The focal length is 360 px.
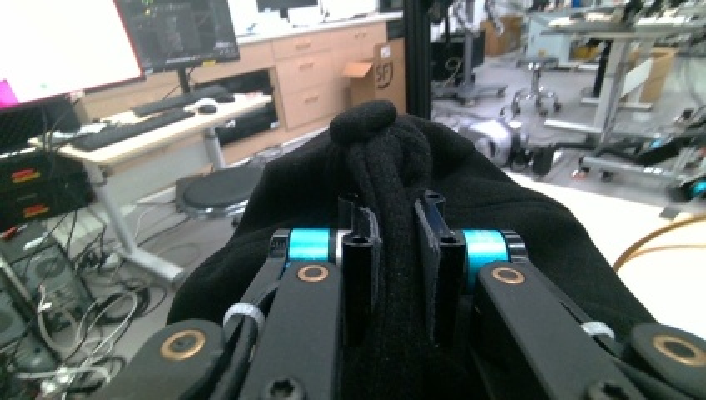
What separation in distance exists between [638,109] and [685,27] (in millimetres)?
1824

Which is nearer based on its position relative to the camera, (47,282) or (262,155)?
(47,282)

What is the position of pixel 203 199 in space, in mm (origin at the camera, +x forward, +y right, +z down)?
(1161, -480, -3)

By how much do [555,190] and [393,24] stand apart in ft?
10.532

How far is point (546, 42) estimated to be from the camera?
14.213ft

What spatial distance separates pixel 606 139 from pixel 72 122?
10.002ft

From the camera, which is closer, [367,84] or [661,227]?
[661,227]

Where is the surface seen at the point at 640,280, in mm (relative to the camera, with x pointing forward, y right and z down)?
(466, 374, 105)

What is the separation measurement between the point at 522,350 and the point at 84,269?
82.33 inches

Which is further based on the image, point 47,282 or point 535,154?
point 535,154

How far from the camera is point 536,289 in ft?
0.215

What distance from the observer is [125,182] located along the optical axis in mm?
1610

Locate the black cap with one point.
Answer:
(400, 157)

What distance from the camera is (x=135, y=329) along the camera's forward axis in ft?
4.363

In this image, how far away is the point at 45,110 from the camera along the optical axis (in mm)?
1382

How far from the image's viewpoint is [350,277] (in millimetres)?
80

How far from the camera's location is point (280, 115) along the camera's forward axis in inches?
114.29

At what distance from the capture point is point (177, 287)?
150.8cm
